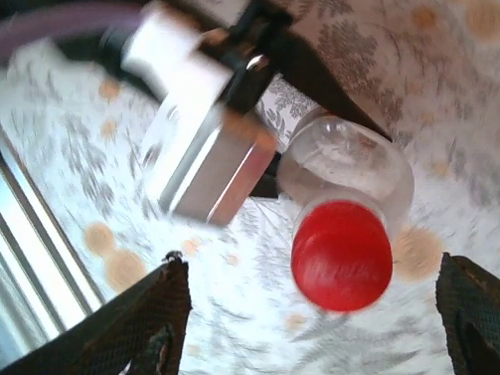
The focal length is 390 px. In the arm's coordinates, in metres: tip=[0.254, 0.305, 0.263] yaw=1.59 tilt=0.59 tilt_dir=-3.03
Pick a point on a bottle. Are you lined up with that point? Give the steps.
Bottle: pixel (343, 178)
Going straight down, the gripper lands at: (316, 269)
Offset right in the picture ≈ 0.008 m
Offset up in the picture ≈ 0.026 m
Picture right, in the arm's axes = (cos(yaw), sin(yaw)) = (cos(1.59), sin(1.59)) = (-0.019, 1.000)
Picture up, in the arm's axes = (-sin(yaw), cos(yaw)) = (-1.000, -0.019)
Move = offset right × picture right + offset up × picture up = 0.008 × (-0.019, 1.000) + 0.026 × (-1.000, -0.019) = (-0.026, 0.008) m
Target = tip + move = (0.254, 0.305) + (-0.026, 0.008) = (0.228, 0.313) m
Length of the move = √((-0.026)² + 0.008²) = 0.027 m
Lined up (within 0.02 m)? 0.027 ≥ 0.02, so no
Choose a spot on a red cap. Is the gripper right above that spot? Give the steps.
Red cap: pixel (341, 251)
Going straight down, the gripper lands at: (316, 269)
Offset right in the picture ≈ 0.007 m
Offset up in the picture ≈ 0.005 m
Picture right, in the arm's axes = (cos(yaw), sin(yaw)) = (cos(1.59), sin(1.59)) = (-0.019, 1.000)
Picture up, in the arm's axes = (-sin(yaw), cos(yaw)) = (-1.000, -0.019)
Move = offset right × picture right + offset up × picture up = 0.007 × (-0.019, 1.000) + 0.005 × (-1.000, -0.019) = (-0.005, 0.007) m
Target = tip + move = (0.254, 0.305) + (-0.005, 0.007) = (0.249, 0.312) m
Length of the move = √((-0.005)² + 0.007²) = 0.009 m
Lined up (within 0.02 m)? 0.009 < 0.02, so yes
